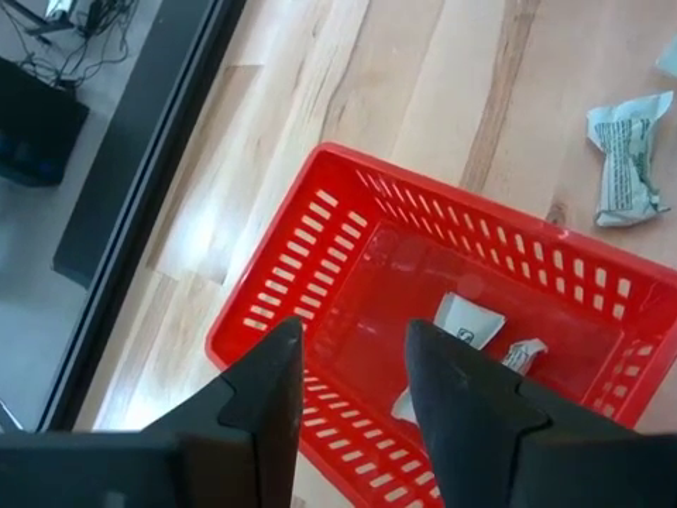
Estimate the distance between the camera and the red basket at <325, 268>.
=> 23.4 centimetres
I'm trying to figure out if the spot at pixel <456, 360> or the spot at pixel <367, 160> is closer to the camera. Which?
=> the spot at pixel <456, 360>
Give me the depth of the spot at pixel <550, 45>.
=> 22.8 centimetres
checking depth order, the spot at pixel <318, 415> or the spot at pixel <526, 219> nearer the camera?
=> the spot at pixel <526, 219>
